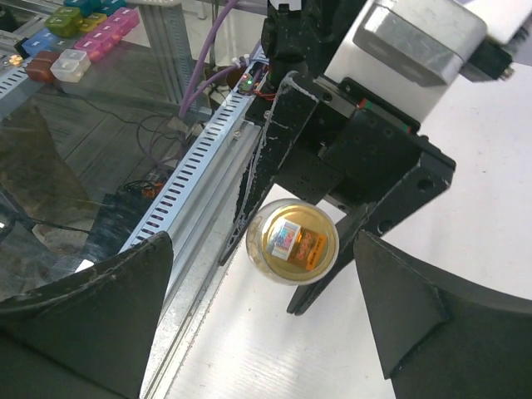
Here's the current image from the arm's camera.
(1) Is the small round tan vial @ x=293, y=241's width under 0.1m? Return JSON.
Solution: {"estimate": true}
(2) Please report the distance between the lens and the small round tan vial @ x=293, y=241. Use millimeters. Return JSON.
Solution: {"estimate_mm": 155}
